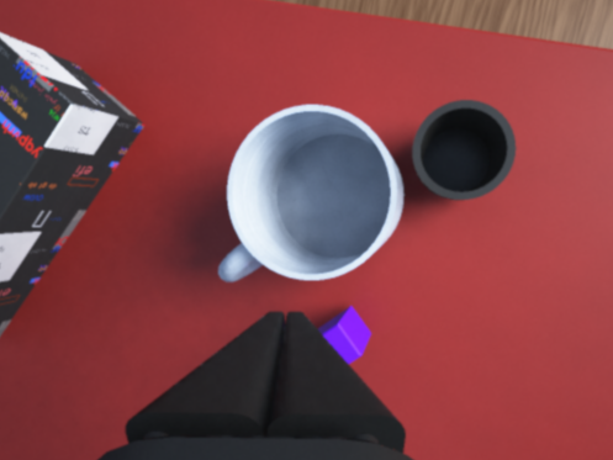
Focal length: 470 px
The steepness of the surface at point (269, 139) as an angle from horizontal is 90 degrees.
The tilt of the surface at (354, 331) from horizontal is 90 degrees.
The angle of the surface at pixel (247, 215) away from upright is 0 degrees.
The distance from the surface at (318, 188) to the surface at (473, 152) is 8.4 centimeters.
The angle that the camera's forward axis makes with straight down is 15 degrees.
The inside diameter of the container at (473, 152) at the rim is 3.5 centimeters.
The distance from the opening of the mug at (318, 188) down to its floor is 6.3 centimeters.
